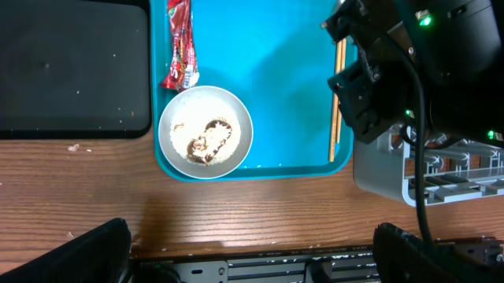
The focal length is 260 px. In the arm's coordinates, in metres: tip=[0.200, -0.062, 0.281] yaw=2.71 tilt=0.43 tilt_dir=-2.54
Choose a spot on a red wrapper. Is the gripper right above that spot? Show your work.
Red wrapper: pixel (181, 79)
Spot straight below the gripper: (207, 150)
Offset right in the picture ≈ -0.033 m
Offset up in the picture ≈ 0.091 m
Picture right, in the arm's axes = (cos(yaw), sin(yaw)) = (cos(2.71), sin(2.71)) = (-0.908, 0.418)
Picture up, in the arm's axes = (-sin(yaw), cos(yaw)) = (-0.418, -0.908)
Move = offset right × picture right + offset up × picture up = -0.033 × (-0.908, 0.418) + 0.091 × (-0.418, -0.908) = (-0.008, -0.096) m
Target = tip + move = (0.200, -0.062) + (-0.008, -0.096) = (0.192, -0.158) m
Distance to move = √((-0.008)² + (-0.096)²) = 0.096 m
Lined up (within 0.02 m)? 0.096 ≥ 0.02, so no
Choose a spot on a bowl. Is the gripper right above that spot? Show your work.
Bowl: pixel (200, 93)
Spot straight below the gripper: (207, 150)
Offset right in the picture ≈ -0.009 m
Offset up in the picture ≈ 0.075 m
Picture right, in the arm's axes = (cos(yaw), sin(yaw)) = (cos(2.71), sin(2.71)) = (-0.908, 0.418)
Picture up, in the arm's axes = (-sin(yaw), cos(yaw)) = (-0.418, -0.908)
Move = offset right × picture right + offset up × picture up = -0.009 × (-0.908, 0.418) + 0.075 × (-0.418, -0.908) = (-0.023, -0.072) m
Target = tip + move = (0.200, -0.062) + (-0.023, -0.072) = (0.177, -0.134) m
Distance to move = √((-0.023)² + (-0.072)²) = 0.076 m
Lined up (within 0.02 m)? 0.076 ≥ 0.02, so no
